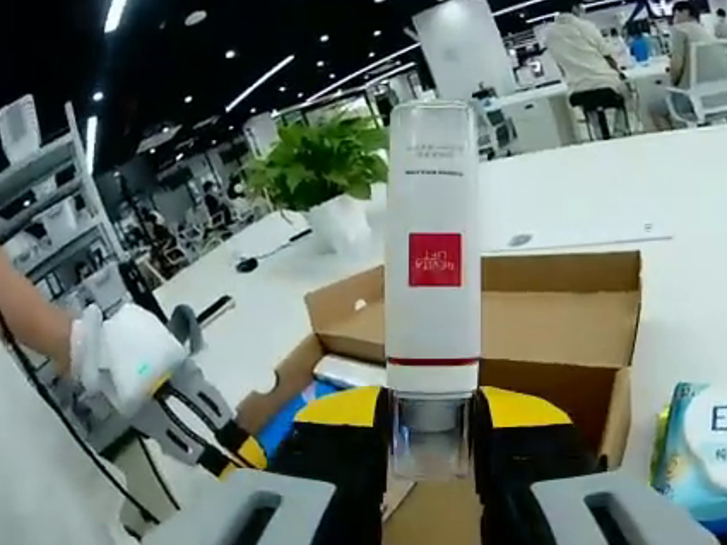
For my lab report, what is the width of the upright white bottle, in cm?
~3 centimetres
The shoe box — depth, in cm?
~29 centimetres
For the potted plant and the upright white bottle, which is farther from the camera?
The potted plant
